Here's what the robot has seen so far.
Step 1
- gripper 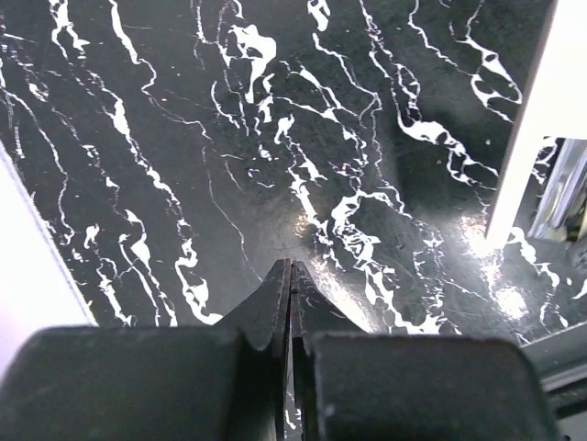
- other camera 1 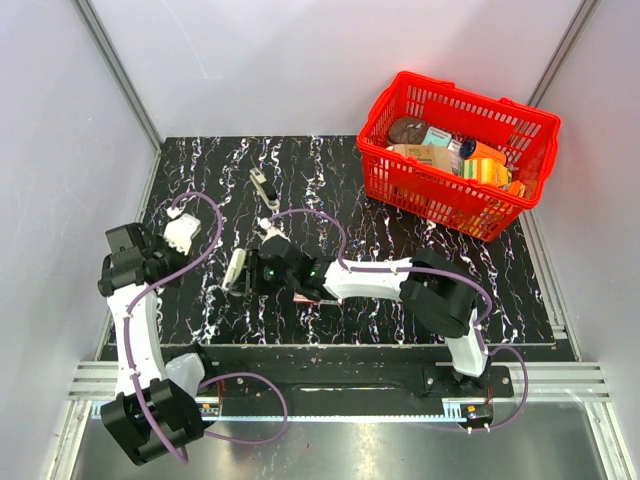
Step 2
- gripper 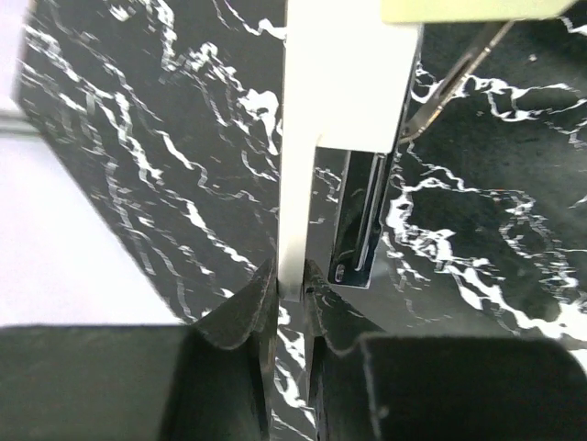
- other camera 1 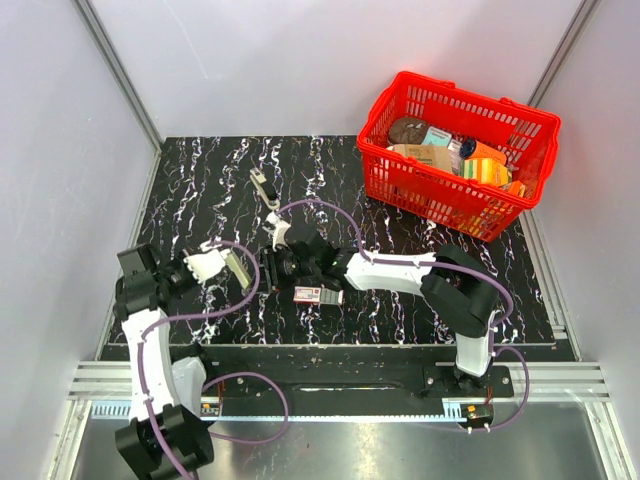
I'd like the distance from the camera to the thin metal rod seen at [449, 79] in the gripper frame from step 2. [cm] 21.1
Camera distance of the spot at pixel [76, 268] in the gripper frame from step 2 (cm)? 41.0
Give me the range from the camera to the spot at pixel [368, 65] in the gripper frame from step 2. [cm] 8.2
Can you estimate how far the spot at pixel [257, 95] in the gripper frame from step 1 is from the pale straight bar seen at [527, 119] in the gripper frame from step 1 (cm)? 19.3
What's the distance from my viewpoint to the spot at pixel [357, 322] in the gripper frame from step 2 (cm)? 8.4
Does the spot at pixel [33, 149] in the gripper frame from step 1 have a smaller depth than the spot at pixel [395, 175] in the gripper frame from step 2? no
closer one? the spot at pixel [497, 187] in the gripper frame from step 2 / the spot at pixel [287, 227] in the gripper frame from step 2 spot at pixel [287, 227] in the gripper frame from step 2
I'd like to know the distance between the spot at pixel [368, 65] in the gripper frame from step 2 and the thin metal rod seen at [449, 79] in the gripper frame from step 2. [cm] 15.7
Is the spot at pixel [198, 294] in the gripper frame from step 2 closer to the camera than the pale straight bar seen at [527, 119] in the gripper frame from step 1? no
